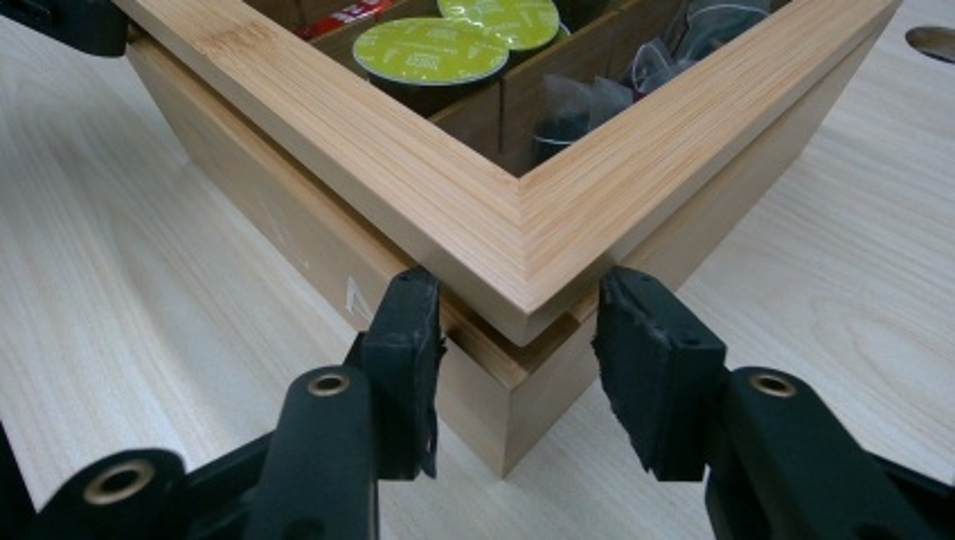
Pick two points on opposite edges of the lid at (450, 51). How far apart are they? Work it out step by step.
Physical span ≈ 5.3 cm
Edge pixels: (354, 51), (507, 51)
Span in the image = 507 - 354 = 153 px
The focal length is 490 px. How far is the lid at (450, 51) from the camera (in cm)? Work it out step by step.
Distance from the camera = focal length × physical span / span in the image = 490 × 5.3 / 153 = 17.0 cm
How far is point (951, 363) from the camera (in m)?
0.183
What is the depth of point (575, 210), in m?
0.092
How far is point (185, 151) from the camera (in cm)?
25.6
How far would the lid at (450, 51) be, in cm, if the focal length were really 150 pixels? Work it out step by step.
Distance from the camera = focal length × physical span / span in the image = 150 × 5.3 / 153 = 5.2 cm
